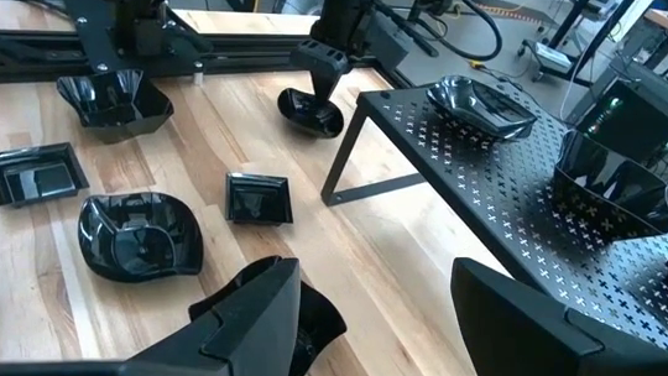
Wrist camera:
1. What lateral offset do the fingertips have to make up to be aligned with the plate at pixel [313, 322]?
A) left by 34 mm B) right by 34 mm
A
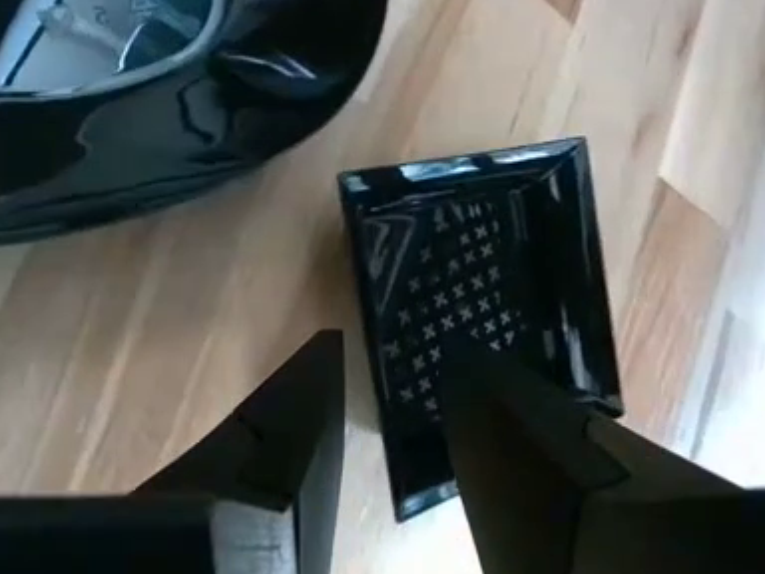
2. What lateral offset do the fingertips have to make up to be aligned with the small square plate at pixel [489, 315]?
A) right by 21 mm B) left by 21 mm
A
